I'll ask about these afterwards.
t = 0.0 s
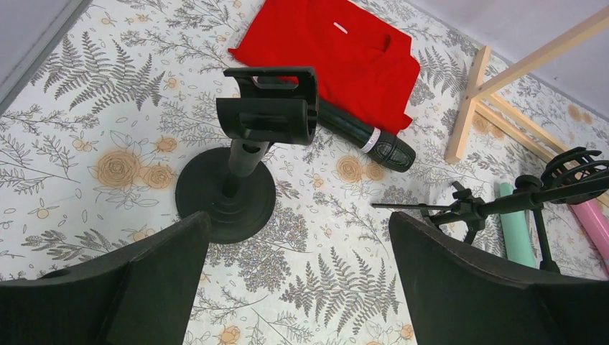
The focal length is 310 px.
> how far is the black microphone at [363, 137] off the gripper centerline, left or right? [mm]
right 77 mm
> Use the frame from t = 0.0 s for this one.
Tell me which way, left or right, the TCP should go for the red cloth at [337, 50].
right
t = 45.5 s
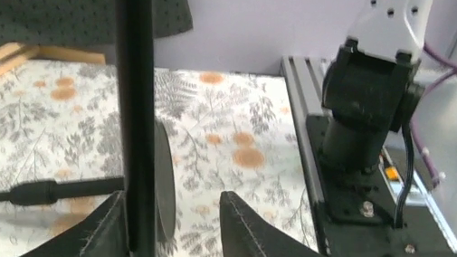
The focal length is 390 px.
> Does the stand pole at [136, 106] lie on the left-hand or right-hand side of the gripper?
left
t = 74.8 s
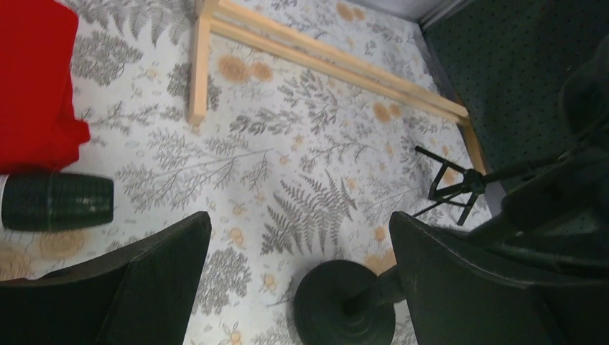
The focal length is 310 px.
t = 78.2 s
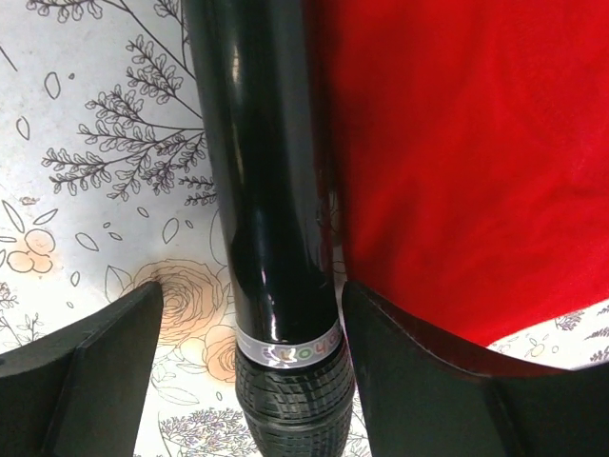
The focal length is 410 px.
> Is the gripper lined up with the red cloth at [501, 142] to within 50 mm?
no
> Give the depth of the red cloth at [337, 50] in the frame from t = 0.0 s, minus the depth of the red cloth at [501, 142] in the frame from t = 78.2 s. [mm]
319 mm
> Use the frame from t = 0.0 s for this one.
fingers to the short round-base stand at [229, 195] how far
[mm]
205 mm
